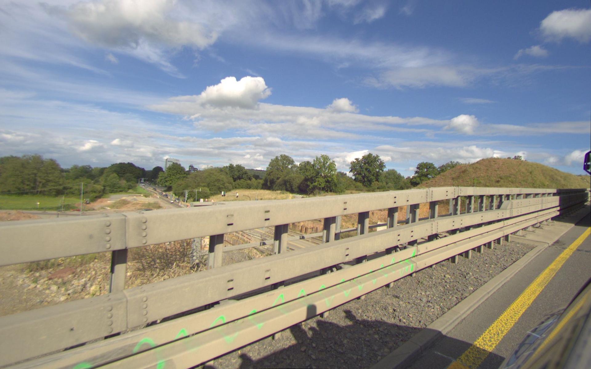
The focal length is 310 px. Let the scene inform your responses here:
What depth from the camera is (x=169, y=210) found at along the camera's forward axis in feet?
256

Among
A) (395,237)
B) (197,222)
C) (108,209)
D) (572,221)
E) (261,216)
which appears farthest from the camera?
(108,209)

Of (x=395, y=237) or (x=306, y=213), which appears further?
(x=306, y=213)

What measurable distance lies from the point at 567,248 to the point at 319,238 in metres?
39.5

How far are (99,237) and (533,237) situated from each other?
1420cm

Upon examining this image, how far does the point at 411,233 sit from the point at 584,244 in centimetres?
4436

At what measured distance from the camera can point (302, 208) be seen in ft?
250

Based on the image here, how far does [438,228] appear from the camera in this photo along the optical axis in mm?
42425

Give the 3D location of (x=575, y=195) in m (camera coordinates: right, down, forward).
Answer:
(14.47, 0.70, 15.59)

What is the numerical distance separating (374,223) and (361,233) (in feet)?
131

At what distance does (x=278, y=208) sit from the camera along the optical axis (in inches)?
2872

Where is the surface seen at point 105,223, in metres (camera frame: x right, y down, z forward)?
(-32.44, 7.11, 53.16)

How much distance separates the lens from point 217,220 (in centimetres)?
6764

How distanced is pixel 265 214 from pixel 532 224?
63.6 m

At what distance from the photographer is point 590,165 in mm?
11673

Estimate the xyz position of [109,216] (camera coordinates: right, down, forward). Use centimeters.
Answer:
(-3648, 688, 6121)

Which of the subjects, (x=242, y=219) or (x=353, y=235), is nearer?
(x=353, y=235)

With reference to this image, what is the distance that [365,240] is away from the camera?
4109 centimetres

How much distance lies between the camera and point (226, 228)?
2102 inches

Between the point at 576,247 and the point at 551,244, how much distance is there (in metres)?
0.47

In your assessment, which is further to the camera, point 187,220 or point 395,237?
point 187,220

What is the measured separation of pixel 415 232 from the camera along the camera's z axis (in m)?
52.0

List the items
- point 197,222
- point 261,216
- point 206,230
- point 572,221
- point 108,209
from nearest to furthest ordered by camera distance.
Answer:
point 572,221 → point 206,230 → point 197,222 → point 261,216 → point 108,209
